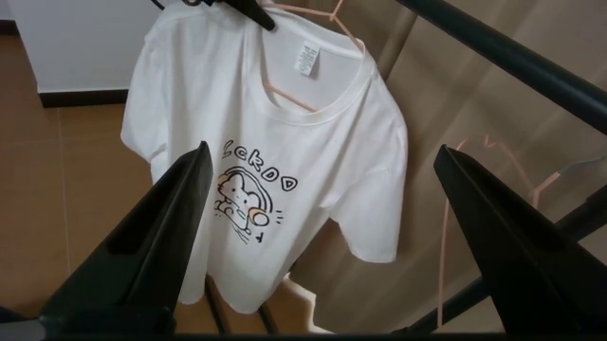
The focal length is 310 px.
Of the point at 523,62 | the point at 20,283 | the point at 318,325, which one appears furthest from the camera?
the point at 318,325

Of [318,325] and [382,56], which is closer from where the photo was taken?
[382,56]

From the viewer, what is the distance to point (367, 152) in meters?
0.544

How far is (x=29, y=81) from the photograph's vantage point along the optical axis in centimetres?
149.2

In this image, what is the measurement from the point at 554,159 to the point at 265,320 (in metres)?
1.052

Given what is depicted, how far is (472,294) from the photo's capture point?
12.80 inches

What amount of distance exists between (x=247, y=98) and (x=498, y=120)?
1.402 ft

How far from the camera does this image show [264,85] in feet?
1.640

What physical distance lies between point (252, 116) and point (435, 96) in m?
0.368

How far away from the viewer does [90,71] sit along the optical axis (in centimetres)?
138.1

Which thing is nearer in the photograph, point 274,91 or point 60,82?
point 274,91

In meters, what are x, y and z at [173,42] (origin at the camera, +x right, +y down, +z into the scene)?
(-0.192, -0.192, 0.450)

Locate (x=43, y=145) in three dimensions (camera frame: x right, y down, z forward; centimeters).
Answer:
(-109.4, -11.0, 126.9)

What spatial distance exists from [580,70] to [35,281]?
4.614 ft

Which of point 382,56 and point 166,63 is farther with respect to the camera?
point 382,56

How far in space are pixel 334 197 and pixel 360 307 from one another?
556 millimetres

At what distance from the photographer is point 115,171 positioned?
1.291 m

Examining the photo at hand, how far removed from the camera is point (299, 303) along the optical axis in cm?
124.9

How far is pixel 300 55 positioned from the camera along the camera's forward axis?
470mm

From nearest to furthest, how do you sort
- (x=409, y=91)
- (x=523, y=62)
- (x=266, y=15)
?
(x=523, y=62), (x=266, y=15), (x=409, y=91)

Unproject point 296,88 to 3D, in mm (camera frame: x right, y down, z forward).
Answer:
(-9, -136, 500)

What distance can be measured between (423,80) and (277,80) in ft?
1.032

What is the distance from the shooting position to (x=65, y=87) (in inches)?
54.48
